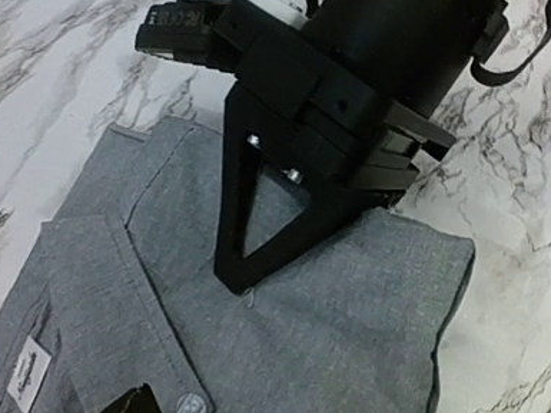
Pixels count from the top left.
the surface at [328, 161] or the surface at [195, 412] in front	the surface at [328, 161]
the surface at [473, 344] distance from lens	212 millimetres
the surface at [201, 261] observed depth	222 millimetres
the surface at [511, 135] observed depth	257 millimetres
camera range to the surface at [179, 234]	232 millimetres
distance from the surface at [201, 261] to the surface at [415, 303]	104 millimetres
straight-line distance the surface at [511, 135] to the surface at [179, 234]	194 millimetres
